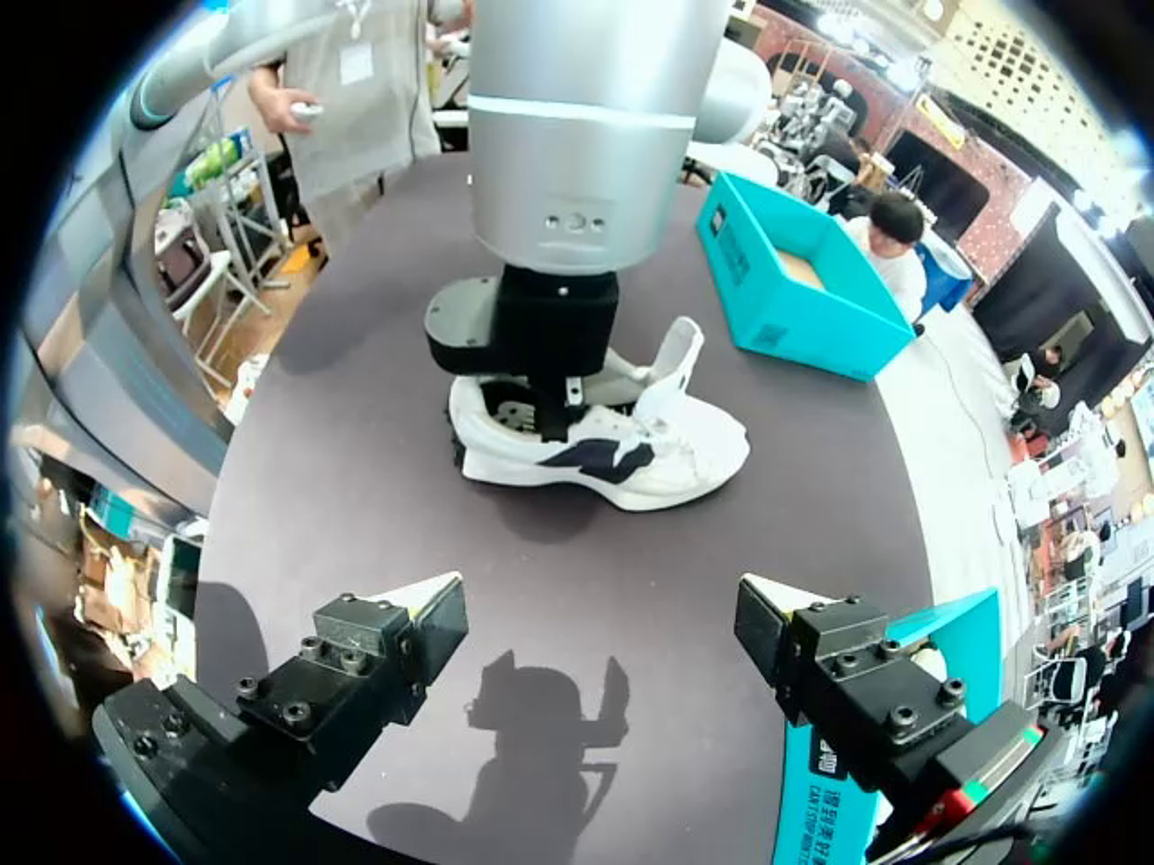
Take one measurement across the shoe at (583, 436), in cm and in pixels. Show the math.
Real span ≈ 24.1 cm
Endpoints: (461, 469), (707, 404)
Apparent span = √((707 - 461)² + (469 - 404)²) = 254 px
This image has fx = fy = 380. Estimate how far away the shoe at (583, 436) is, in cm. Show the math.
Depth = focal length · real span / apparent span = 380 · 24.1 / 254 = 36.1 cm
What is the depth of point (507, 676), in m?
0.27
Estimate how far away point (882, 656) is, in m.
0.05
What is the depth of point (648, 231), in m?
0.14
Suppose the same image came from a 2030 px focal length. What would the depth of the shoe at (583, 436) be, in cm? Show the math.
Depth = focal length · real span / apparent span = 2030 · 24.1 / 254 = 192.6 cm
